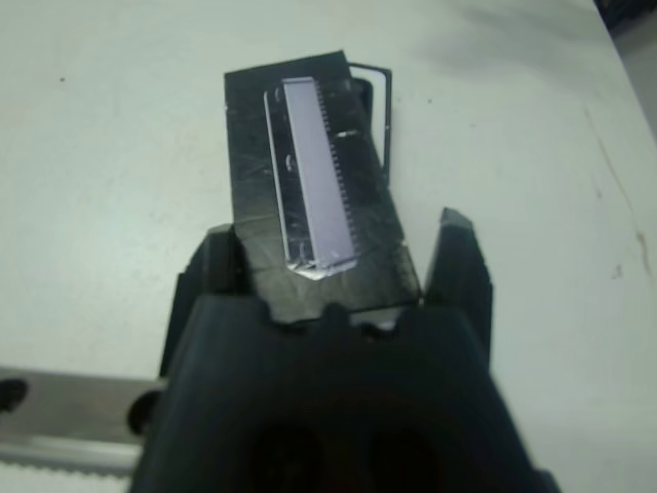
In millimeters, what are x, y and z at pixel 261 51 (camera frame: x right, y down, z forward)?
(-30, -121, 187)

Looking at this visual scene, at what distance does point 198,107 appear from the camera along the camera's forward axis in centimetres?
16.4

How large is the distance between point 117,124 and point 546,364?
0.233 m

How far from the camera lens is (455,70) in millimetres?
202

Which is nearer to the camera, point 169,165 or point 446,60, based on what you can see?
point 169,165

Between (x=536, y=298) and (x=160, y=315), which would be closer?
(x=160, y=315)

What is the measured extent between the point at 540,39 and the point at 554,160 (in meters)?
0.125

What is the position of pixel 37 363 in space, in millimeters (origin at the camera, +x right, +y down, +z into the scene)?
(-100, 42, 109)

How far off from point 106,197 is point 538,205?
220mm

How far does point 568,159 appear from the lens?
0.596 feet

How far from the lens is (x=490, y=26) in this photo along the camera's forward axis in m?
0.228

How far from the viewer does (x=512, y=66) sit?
0.694 ft

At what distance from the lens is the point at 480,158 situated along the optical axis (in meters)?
0.174

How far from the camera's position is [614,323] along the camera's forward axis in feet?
0.470

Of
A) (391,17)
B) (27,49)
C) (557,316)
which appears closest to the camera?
(557,316)

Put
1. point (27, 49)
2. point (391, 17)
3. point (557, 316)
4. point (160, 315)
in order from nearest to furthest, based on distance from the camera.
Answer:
1. point (160, 315)
2. point (557, 316)
3. point (27, 49)
4. point (391, 17)

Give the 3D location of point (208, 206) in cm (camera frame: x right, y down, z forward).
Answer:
(-4.7, -1.9, 14.1)

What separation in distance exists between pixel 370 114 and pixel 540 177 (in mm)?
108

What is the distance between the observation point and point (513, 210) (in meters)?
0.163

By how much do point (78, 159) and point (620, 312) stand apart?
10.79 inches

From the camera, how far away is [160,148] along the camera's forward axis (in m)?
0.151

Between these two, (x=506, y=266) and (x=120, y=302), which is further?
(x=506, y=266)

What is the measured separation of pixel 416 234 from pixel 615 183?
0.139 metres
